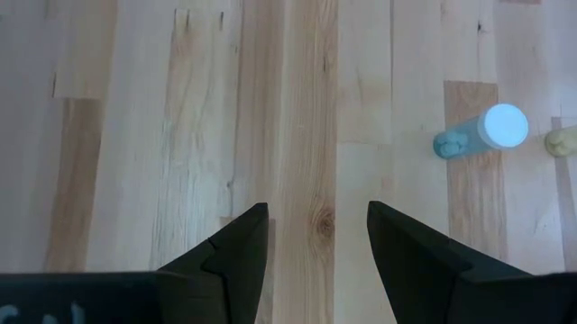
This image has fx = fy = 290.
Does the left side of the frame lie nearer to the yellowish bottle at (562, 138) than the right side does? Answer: no
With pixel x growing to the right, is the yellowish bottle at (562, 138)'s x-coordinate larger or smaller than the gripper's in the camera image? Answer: larger
